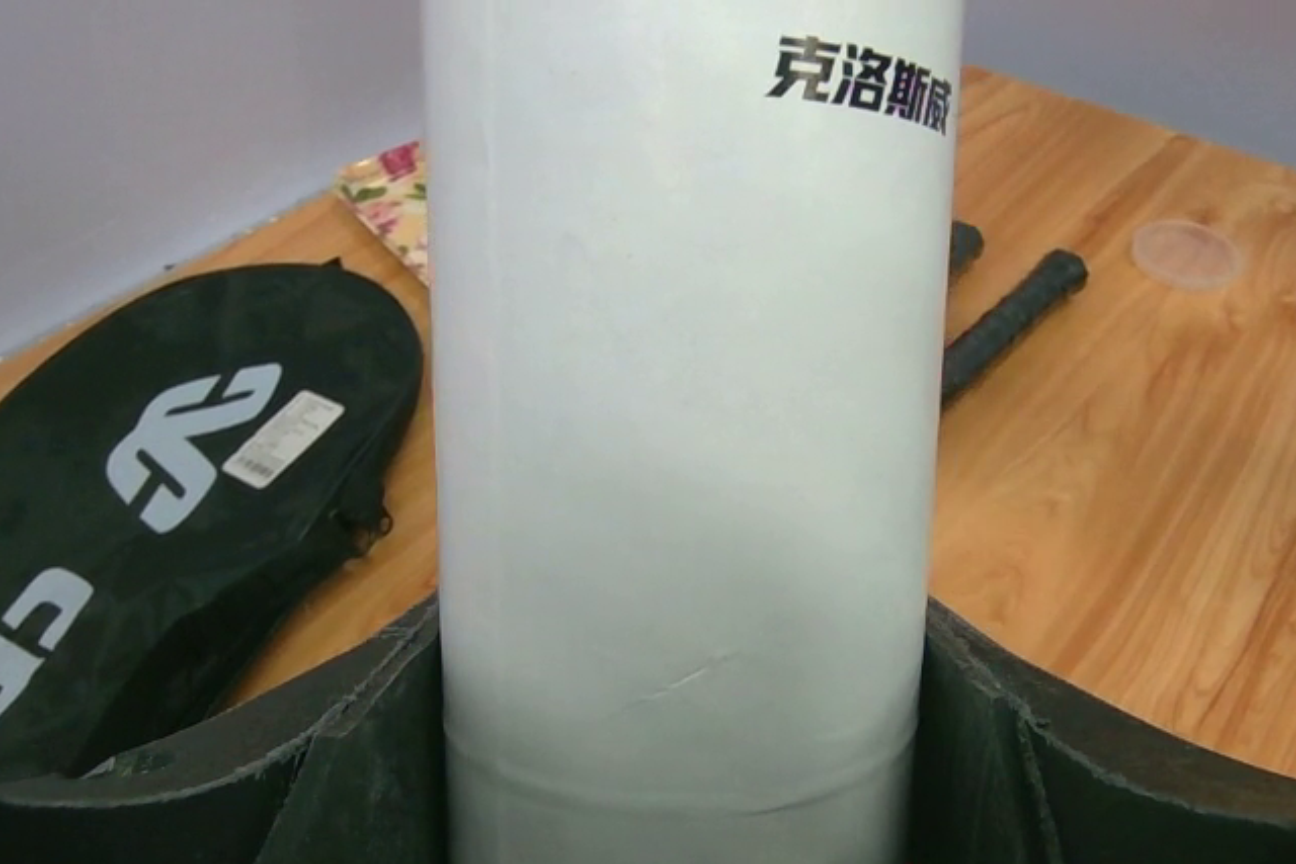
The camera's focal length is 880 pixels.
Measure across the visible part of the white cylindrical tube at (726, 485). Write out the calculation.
Physical span: about 5.5 cm
Edge pixels: (440, 485), (932, 485)
Span in the image = 932 - 440 = 492 px
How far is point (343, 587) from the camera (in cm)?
41.2
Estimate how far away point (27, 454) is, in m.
0.452
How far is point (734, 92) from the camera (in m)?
0.078
